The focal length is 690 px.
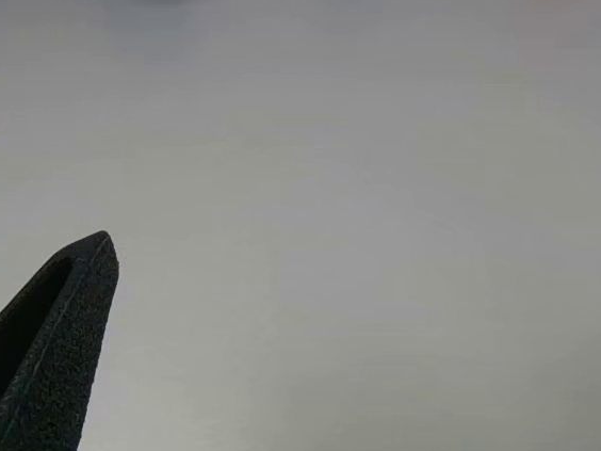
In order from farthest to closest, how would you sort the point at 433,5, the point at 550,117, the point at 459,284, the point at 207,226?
the point at 433,5 > the point at 550,117 > the point at 207,226 > the point at 459,284

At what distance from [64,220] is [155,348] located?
9.4 centimetres

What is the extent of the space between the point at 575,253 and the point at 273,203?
0.136 m

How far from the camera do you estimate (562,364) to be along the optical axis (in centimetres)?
24.2

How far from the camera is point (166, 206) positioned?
32.7 cm

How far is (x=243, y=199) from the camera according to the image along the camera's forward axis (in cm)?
32.6

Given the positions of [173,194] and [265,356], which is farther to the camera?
[173,194]

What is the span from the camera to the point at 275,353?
256 millimetres

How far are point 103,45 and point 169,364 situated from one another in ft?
0.881

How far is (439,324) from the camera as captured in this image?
26.0cm

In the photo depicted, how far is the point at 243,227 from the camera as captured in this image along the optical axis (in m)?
0.311

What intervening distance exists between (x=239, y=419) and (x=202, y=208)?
0.118 metres

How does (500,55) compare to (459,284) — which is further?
(500,55)

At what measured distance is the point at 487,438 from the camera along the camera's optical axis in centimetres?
22.2

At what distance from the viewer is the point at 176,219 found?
0.318 m

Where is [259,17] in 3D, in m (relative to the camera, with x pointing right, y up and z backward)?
(-0.026, 0.138, -0.471)

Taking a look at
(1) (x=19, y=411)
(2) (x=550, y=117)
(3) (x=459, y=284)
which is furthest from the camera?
(2) (x=550, y=117)

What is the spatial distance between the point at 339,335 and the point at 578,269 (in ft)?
0.341

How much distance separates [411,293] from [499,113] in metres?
0.142

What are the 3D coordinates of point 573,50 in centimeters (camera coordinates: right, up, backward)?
(16.7, 10.6, -41.5)

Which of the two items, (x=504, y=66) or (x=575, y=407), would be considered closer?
(x=575, y=407)

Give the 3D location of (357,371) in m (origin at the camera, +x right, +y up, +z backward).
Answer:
(0.021, -0.053, -0.247)

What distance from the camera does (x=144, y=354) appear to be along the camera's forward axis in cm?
26.0
